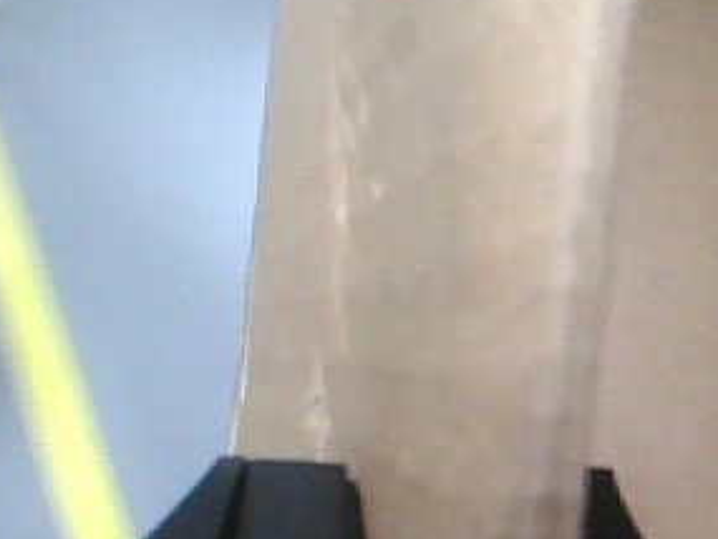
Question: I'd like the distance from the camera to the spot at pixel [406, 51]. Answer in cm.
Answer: 11.9 centimetres.

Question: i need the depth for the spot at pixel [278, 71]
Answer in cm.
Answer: 20.2 centimetres.

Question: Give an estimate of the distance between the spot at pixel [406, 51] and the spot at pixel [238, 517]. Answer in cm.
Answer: 4.7 centimetres.

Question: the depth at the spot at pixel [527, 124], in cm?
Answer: 9.0 centimetres.

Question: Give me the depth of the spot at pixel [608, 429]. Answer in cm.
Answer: 32.8 centimetres.

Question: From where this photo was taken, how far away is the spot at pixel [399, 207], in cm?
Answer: 11.6 centimetres.

